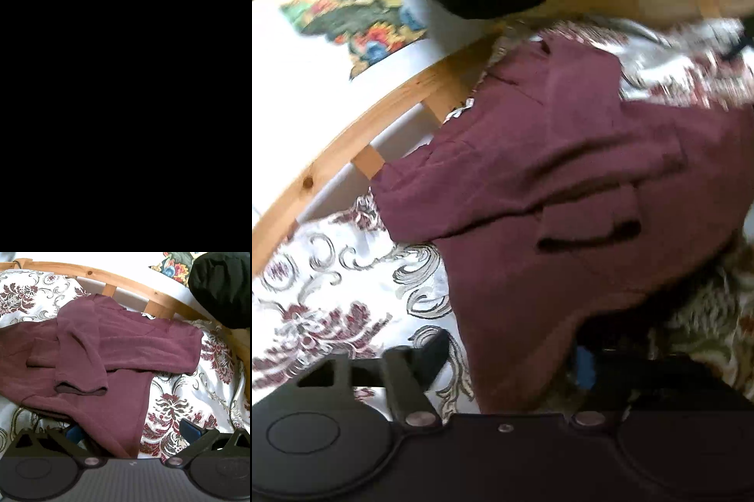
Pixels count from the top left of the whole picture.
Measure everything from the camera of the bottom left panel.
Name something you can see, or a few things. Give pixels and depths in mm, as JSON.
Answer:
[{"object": "colourful floral-patterned cloth", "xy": [174, 269], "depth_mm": 466}]

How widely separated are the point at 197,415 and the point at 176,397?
58 mm

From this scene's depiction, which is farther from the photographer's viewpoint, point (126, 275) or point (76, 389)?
point (126, 275)

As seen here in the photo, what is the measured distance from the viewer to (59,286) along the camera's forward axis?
42.4 cm

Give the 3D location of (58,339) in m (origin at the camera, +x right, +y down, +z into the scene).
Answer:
(-0.145, -0.082, 0.277)

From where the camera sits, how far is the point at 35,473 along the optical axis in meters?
0.040

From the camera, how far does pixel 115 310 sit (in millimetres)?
437

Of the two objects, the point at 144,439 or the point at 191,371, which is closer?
the point at 144,439

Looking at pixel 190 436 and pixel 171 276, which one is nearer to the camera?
pixel 190 436

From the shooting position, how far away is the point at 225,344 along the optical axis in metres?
0.372

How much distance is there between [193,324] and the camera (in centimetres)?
43.2

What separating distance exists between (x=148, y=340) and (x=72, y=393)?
0.218 metres

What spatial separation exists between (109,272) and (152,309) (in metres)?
0.236

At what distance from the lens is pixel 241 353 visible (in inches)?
15.06

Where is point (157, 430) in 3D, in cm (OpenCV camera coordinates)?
(4.8, 7.9, 19.7)

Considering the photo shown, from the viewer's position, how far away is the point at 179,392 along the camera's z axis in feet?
0.878

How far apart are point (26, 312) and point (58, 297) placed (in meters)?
0.153

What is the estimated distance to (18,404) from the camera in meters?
0.138
